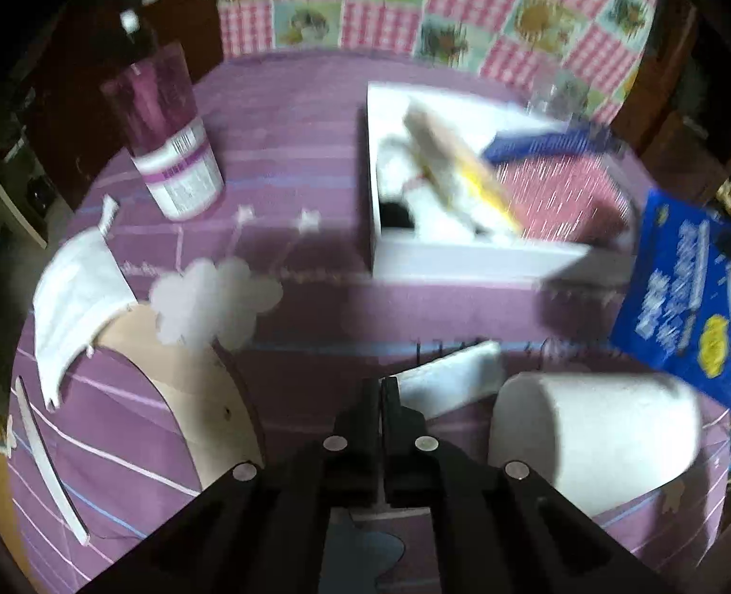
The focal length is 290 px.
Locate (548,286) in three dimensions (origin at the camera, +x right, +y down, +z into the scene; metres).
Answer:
(0.128, -0.009, 0.175)

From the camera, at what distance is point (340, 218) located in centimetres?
19.3

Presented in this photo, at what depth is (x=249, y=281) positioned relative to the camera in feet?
0.55

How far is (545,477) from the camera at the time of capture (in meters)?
0.07

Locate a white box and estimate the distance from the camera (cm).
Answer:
[466,262], 15.5 cm

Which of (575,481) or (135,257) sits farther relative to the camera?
(135,257)

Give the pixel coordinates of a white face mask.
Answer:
(76, 296)

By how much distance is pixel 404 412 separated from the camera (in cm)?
9.2

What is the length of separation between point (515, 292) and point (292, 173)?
0.19 meters

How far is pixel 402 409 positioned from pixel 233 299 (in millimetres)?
120

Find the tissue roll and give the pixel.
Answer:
[595,434]

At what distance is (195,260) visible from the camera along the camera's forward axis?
17.4 centimetres

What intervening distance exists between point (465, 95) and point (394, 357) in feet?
1.25

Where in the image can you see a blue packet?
(681, 296)

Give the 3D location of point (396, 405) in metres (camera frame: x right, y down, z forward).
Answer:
(0.011, 0.038, 0.096)

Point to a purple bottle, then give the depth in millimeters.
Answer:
[166, 134], 126 millimeters

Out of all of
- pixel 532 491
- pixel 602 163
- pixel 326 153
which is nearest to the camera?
pixel 532 491

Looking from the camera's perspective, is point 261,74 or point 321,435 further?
point 261,74

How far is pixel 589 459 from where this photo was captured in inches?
2.73

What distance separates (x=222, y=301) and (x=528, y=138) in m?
0.28

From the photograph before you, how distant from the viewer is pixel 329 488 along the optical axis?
6.3 centimetres

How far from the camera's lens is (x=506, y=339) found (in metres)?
0.16
